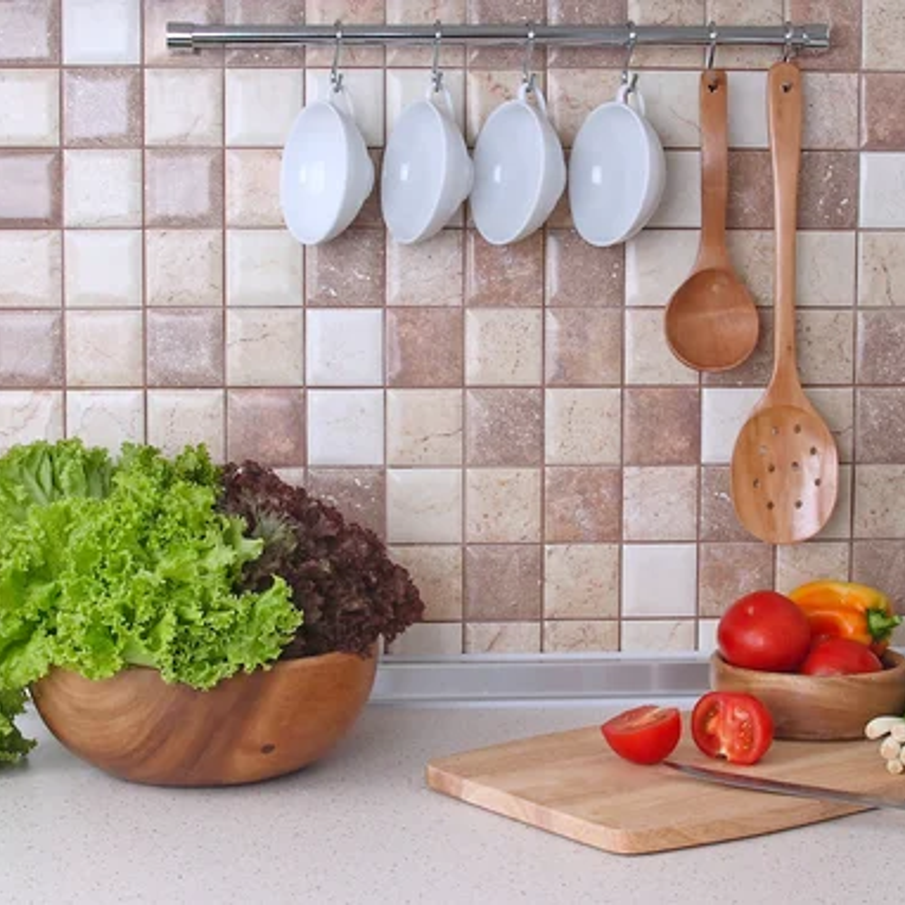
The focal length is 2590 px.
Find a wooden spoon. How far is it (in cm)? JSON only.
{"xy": [782, 413], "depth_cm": 176.6}
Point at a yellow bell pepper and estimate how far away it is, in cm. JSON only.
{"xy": [849, 612], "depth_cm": 169.7}
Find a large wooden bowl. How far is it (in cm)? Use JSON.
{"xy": [207, 721], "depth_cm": 150.2}
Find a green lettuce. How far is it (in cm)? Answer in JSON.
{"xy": [81, 588], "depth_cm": 147.9}
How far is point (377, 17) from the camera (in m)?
1.74
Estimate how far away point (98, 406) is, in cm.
174.8
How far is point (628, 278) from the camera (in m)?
1.77
